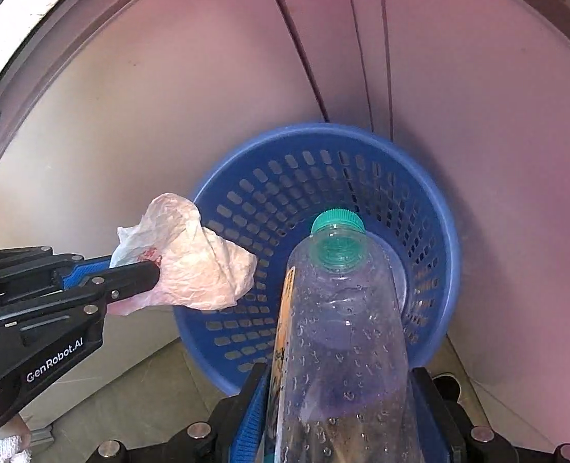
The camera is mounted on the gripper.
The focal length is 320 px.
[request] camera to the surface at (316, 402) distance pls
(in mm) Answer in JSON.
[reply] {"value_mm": 90}
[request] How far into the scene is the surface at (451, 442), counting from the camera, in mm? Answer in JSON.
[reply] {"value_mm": 59}
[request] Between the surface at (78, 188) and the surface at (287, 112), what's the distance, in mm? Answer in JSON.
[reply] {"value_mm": 212}
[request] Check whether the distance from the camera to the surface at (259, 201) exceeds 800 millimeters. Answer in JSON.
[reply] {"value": false}
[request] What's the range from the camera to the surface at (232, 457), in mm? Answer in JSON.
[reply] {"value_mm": 64}
